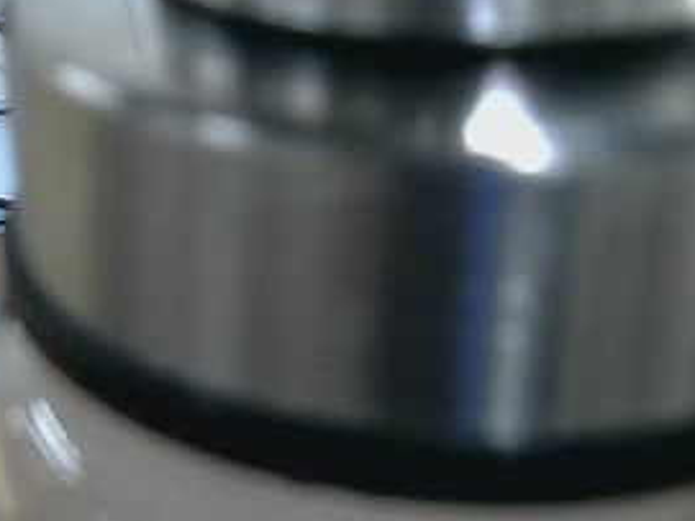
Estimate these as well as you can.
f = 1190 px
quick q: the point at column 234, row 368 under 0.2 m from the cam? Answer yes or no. No.
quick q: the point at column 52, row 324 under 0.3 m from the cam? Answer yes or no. No.
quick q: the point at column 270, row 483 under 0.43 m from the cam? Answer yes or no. Yes.
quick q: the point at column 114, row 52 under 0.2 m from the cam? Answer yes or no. No.
